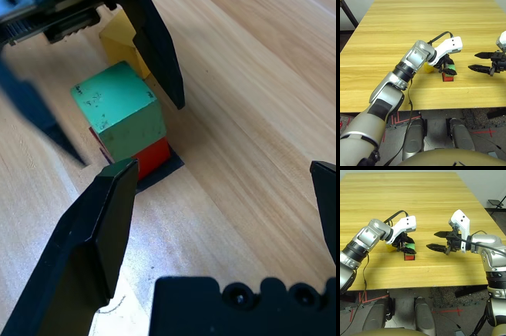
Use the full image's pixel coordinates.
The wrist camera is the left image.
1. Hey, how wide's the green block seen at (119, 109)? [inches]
1.7
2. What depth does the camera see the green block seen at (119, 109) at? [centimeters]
18.4
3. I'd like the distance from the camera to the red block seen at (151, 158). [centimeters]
23.1
